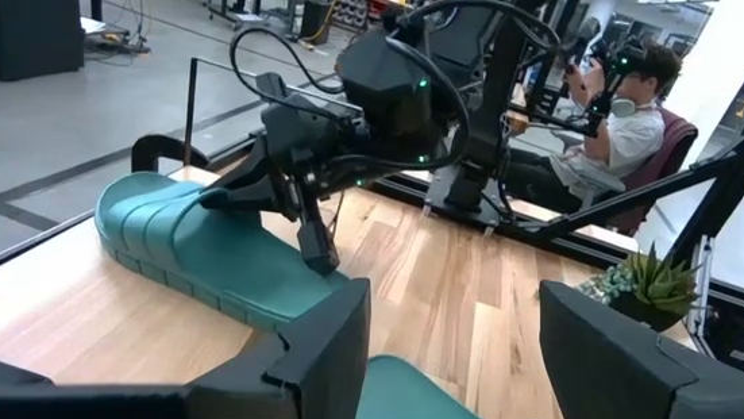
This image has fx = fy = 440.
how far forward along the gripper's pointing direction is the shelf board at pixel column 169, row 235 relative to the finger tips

That'd be 0.242 m.

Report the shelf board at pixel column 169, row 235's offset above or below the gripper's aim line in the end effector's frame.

Move 0.077 m down.

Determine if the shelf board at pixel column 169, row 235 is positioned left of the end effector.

yes

